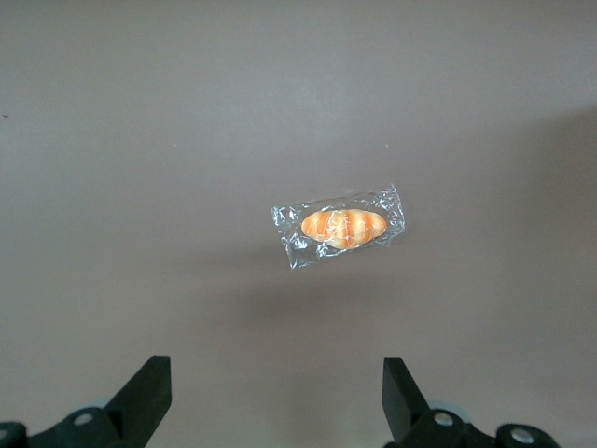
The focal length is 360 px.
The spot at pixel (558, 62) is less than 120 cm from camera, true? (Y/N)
Y
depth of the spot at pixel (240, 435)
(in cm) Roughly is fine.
65 cm
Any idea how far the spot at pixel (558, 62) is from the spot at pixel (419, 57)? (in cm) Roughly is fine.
21 cm
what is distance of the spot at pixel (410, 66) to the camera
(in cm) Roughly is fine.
55 cm
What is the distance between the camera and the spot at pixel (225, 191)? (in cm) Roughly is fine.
58 cm
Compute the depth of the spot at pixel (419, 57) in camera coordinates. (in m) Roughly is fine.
0.55 m
